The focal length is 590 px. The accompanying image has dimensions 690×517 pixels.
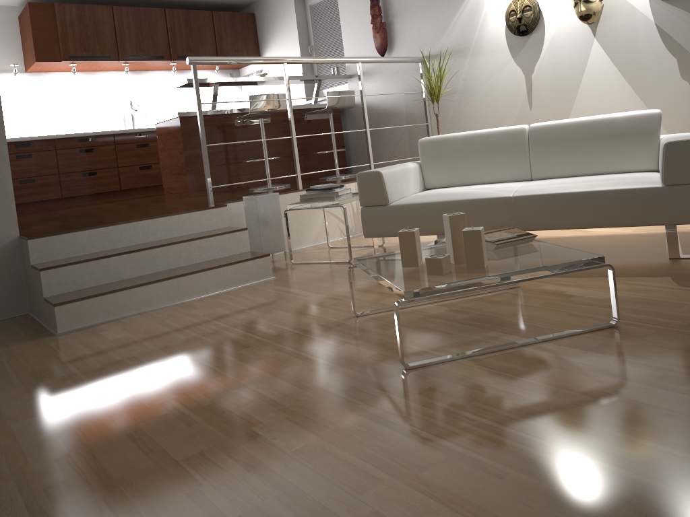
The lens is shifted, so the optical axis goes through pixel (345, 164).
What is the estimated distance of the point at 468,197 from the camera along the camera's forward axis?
3.19 meters

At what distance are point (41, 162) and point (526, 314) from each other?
555 centimetres

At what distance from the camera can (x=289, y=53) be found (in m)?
7.31

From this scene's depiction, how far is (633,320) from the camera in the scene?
2.07 meters

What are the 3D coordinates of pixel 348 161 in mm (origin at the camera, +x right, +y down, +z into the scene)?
(34, -33, 6617)

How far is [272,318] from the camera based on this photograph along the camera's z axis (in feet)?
8.74

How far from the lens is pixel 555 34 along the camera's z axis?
444 cm

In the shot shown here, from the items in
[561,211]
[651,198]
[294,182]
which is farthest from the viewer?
[294,182]

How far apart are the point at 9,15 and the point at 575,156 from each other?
20.6ft

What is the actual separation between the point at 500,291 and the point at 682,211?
921mm

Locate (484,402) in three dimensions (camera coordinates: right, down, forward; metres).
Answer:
(0.37, 0.64, 1.58)

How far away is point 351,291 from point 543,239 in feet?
5.73

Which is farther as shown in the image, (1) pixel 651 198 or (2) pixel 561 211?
(2) pixel 561 211

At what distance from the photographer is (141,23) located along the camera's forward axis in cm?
692

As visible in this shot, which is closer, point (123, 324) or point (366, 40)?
point (123, 324)

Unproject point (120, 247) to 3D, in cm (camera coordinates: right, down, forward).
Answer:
(-134, 50, 352)

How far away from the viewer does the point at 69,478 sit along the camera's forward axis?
1.44m

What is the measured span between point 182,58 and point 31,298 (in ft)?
14.4

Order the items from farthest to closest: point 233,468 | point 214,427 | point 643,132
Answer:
point 643,132, point 214,427, point 233,468

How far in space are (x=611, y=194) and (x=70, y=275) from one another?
9.13 ft

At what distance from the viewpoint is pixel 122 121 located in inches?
281

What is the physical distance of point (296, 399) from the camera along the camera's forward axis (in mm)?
1749

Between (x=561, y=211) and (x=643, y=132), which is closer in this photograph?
(x=561, y=211)
